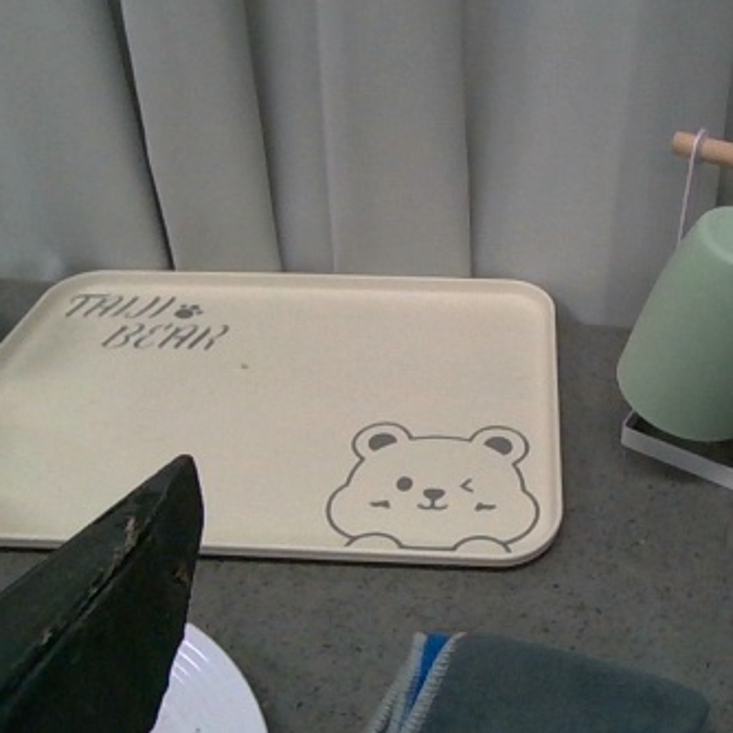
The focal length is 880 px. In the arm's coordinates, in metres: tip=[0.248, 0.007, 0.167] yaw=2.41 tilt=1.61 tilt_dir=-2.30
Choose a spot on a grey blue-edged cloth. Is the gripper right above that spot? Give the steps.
Grey blue-edged cloth: pixel (486, 716)
Going straight down, the gripper lands: below the picture
Error right in the picture ≈ -0.011 m
Error up in the picture ≈ 0.156 m
Picture right, in the arm's axes = (cos(yaw), sin(yaw)) = (cos(2.41), sin(2.41)) = (-0.744, 0.668)
Picture up, in the arm's axes = (-sin(yaw), cos(yaw)) = (-0.668, -0.744)
Move = error right × picture right + error up × picture up = -0.011 × (-0.744, 0.668) + 0.156 × (-0.668, -0.744) = (-0.096, -0.123) m
Target = tip + move = (0.248, 0.007) + (-0.096, -0.123) = (0.152, -0.116) m
Length of the move = √((-0.096)² + (-0.123)²) = 0.156 m
Lined up (within 0.02 m)? 0.156 ≥ 0.02, so no
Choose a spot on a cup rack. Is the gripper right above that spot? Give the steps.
Cup rack: pixel (729, 464)
Going straight down, the gripper lands: below the picture
Error right in the picture ≈ 0.127 m
Error up in the picture ≈ 0.306 m
Picture right, in the arm's axes = (cos(yaw), sin(yaw)) = (cos(2.41), sin(2.41)) = (-0.744, 0.668)
Picture up, in the arm's axes = (-sin(yaw), cos(yaw)) = (-0.668, -0.744)
Move = error right × picture right + error up × picture up = 0.127 × (-0.744, 0.668) + 0.306 × (-0.668, -0.744) = (-0.299, -0.143) m
Target = tip + move = (0.248, 0.007) + (-0.299, -0.143) = (-0.051, -0.136) m
Length of the move = √((-0.299)² + (-0.143)²) = 0.331 m
Lined up (within 0.02 m)? 0.331 ≥ 0.02, so no
